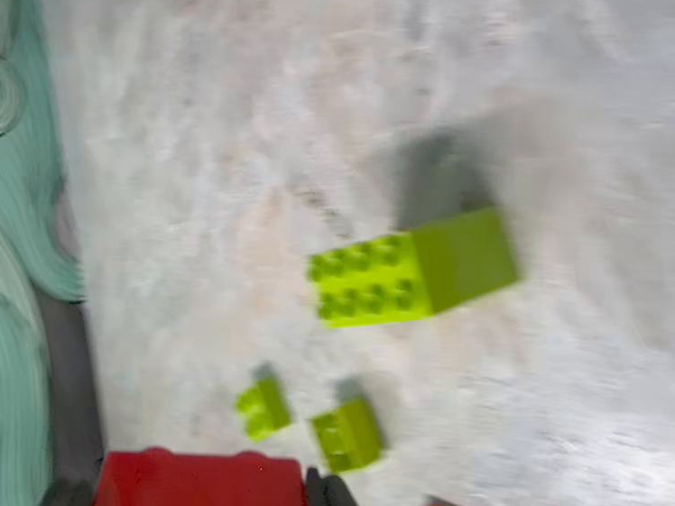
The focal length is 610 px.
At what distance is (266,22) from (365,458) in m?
0.228

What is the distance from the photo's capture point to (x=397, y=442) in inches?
13.65

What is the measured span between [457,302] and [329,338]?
0.129 meters

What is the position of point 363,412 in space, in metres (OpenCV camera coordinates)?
(0.009, 0.078, 0.354)

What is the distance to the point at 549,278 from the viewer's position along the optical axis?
0.267 metres

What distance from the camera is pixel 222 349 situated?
45.5cm

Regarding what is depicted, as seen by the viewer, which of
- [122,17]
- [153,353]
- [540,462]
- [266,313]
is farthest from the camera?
[153,353]

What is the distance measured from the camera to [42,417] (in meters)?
0.753

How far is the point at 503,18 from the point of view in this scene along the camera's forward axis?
25.0 cm

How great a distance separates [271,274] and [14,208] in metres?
0.501

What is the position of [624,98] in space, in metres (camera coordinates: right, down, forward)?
(0.093, -0.051, 0.231)

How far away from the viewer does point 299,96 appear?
339 millimetres

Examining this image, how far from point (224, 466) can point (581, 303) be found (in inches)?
7.92

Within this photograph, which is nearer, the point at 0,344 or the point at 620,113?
the point at 620,113

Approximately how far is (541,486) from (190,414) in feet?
1.005

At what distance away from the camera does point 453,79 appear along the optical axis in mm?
272

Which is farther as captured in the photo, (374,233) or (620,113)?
(374,233)

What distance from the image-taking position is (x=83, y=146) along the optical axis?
1.888ft

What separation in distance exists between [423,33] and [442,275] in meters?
0.101

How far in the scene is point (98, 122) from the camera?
0.538m

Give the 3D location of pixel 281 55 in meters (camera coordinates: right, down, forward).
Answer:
(-0.032, -0.106, 0.341)

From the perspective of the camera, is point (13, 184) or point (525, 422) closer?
point (525, 422)

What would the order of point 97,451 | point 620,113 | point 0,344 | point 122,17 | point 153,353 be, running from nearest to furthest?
point 620,113
point 122,17
point 153,353
point 0,344
point 97,451
